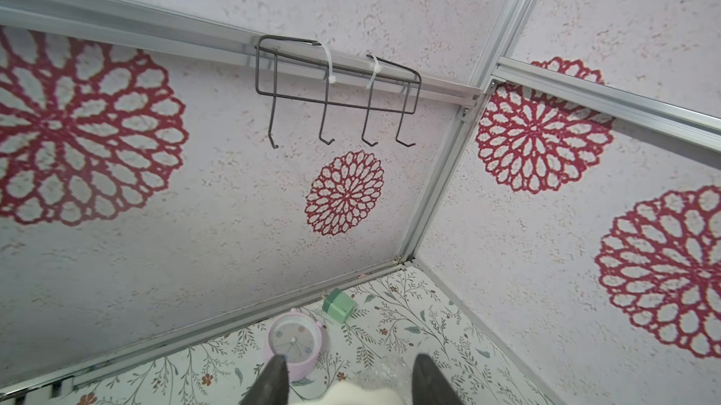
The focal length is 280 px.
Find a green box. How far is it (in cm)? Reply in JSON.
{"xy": [339, 305], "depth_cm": 48.5}
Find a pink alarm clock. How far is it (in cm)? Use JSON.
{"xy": [294, 343], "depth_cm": 40.8}
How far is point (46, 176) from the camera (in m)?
0.266
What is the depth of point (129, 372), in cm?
34.8
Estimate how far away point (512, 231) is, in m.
0.517
